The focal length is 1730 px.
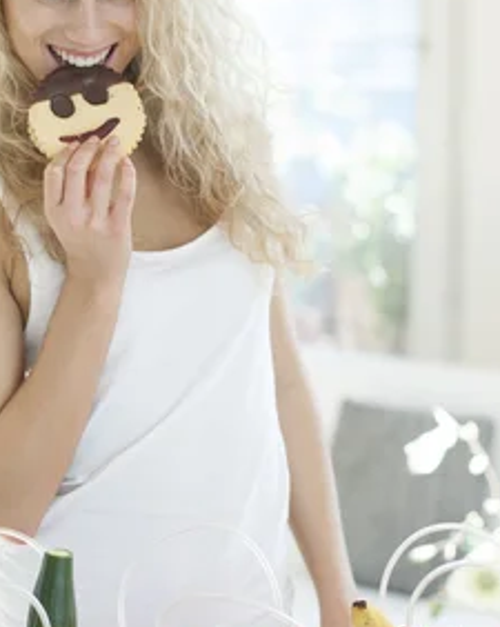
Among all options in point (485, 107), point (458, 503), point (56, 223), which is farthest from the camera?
point (485, 107)

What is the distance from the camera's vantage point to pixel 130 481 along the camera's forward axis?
155 cm

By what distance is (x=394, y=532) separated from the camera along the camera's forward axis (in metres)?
3.57

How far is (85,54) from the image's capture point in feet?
5.11

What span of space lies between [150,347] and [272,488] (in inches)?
7.3

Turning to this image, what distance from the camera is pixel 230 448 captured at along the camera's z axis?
5.15ft

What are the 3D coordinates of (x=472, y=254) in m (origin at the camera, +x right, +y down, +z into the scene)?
(0.58, -0.15, 4.56)

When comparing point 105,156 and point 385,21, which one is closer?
point 105,156

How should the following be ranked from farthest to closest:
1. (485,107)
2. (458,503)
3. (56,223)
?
(485,107)
(458,503)
(56,223)

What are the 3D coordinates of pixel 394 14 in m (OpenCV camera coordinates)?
(0.38, -0.79, 4.58)

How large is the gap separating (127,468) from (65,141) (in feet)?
0.97

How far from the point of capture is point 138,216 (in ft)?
5.41

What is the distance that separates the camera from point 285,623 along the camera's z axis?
145cm

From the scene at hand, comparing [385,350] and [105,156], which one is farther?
[385,350]

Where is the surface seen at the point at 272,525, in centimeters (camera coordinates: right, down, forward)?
(2, 20, 163)

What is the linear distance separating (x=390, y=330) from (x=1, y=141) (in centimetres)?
314

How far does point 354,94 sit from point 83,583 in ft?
10.4

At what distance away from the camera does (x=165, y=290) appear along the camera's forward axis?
1.57 metres

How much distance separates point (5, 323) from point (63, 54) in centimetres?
25

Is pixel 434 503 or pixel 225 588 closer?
pixel 225 588

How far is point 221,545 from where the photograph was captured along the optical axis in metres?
1.57

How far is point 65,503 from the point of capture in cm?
155

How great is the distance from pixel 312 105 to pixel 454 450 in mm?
1319
